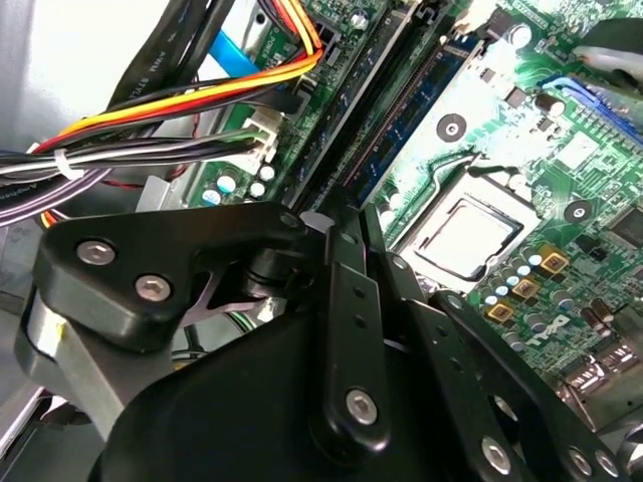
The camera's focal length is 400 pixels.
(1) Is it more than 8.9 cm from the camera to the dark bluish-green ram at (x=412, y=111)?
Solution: Yes
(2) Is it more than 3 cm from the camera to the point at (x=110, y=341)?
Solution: Yes
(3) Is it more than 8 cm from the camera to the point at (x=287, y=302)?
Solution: Yes
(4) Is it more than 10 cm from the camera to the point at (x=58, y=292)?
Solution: No
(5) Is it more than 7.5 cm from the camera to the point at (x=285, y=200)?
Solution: Yes
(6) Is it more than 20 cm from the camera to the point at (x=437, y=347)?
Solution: No
